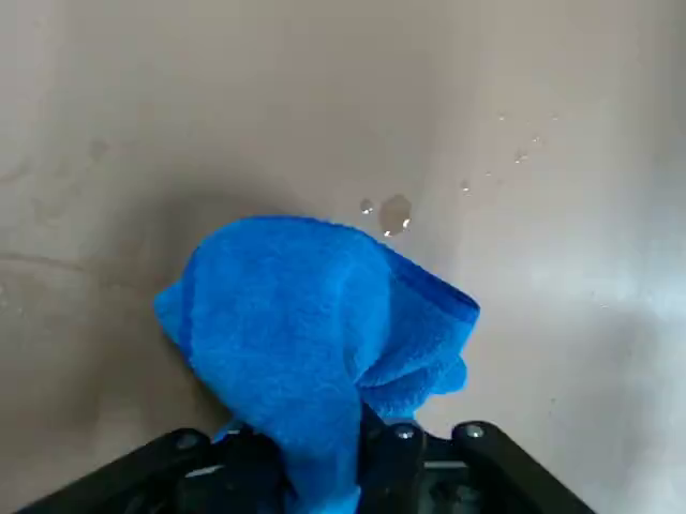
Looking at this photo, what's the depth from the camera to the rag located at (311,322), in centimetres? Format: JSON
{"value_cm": 11.4}

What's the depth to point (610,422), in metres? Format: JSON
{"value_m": 0.333}

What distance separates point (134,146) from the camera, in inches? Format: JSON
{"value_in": 4.9}

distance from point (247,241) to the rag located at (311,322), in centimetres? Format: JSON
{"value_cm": 3.1}

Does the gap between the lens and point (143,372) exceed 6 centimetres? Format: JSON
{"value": true}

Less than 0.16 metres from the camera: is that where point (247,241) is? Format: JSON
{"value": true}

